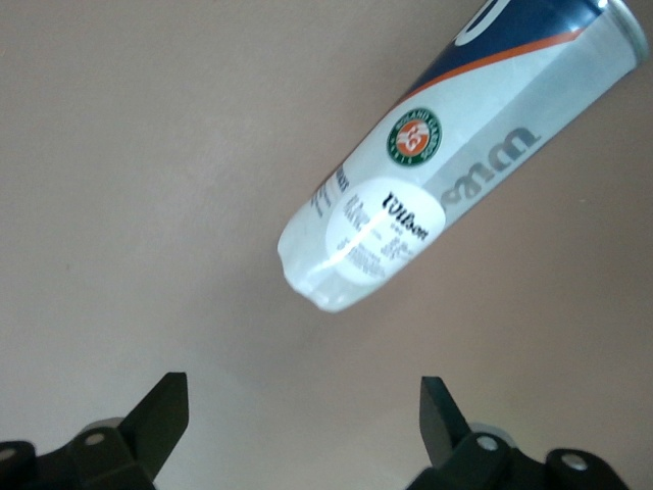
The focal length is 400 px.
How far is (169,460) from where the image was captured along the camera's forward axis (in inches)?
19.38

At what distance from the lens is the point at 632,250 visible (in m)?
0.285

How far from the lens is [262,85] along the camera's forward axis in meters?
0.255

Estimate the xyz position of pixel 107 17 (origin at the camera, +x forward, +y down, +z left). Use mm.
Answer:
(244, -144, 138)

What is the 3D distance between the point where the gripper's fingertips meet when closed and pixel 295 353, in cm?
21.3

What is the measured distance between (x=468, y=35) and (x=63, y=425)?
580 mm

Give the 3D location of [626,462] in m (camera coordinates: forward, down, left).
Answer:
(0.401, 0.218, -0.303)

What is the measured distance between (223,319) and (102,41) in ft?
0.756

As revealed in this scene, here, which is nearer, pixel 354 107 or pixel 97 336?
pixel 354 107

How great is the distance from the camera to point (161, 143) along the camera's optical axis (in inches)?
11.10

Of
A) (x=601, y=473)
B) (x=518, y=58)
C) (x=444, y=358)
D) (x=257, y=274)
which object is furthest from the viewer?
(x=444, y=358)

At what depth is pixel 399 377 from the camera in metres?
0.375

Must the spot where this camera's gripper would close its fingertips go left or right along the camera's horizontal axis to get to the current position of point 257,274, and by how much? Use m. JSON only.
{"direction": "left", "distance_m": 0.050}

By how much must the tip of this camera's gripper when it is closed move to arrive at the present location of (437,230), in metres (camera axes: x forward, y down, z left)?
(0.056, -0.073, -0.070)

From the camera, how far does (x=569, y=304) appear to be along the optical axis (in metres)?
0.314

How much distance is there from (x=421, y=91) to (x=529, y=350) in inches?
10.01

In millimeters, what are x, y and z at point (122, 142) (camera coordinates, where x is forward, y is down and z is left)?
(284, -77, 150)

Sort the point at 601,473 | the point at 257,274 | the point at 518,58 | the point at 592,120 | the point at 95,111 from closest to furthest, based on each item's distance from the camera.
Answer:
the point at 601,473 → the point at 518,58 → the point at 592,120 → the point at 95,111 → the point at 257,274

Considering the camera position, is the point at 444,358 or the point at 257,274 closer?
the point at 257,274

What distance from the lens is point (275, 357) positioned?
379 mm

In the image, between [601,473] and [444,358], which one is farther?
[444,358]

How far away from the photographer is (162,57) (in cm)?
25.2

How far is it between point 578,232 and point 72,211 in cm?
39.0

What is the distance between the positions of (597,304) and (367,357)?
19.4 centimetres

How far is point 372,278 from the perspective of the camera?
238 millimetres

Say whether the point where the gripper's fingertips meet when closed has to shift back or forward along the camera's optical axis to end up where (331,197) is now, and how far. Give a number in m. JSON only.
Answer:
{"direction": "forward", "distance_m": 0.066}

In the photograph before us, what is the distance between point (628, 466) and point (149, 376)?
1.652 feet
